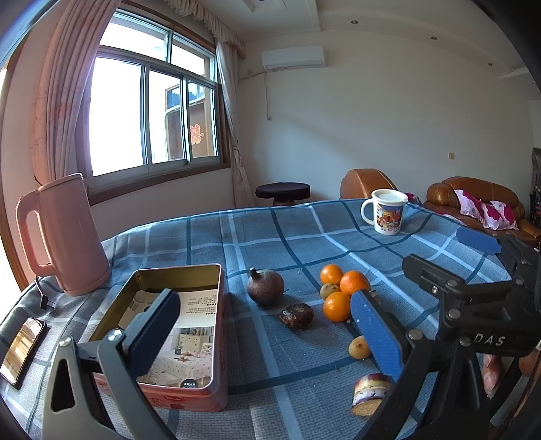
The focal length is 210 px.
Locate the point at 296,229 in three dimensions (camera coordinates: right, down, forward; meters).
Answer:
(0.076, -0.004, 0.481)

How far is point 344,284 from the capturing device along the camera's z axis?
0.251 m

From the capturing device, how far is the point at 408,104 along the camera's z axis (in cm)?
174.2

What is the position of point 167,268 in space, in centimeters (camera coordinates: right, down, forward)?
(-14.7, 5.7, 28.7)

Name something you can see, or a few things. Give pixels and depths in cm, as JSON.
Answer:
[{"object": "open tin box", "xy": [221, 338], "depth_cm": 18.2}, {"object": "small yellow-brown fruit", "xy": [359, 347], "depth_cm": 16.6}]

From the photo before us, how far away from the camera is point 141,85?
1.066 metres

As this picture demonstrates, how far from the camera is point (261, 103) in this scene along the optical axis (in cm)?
230.4

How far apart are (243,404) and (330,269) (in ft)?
0.710

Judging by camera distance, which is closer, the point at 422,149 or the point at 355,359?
the point at 355,359

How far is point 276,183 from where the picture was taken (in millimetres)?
2458

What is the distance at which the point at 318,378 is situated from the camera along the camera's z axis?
15.5cm

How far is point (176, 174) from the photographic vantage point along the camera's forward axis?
1.537 meters

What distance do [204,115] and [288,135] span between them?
106.2 centimetres

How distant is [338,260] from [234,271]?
0.193 meters

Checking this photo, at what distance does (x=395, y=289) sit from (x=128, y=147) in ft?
5.252

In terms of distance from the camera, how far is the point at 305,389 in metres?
0.145

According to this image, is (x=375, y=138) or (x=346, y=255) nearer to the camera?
(x=346, y=255)

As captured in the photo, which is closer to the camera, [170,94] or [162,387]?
[162,387]
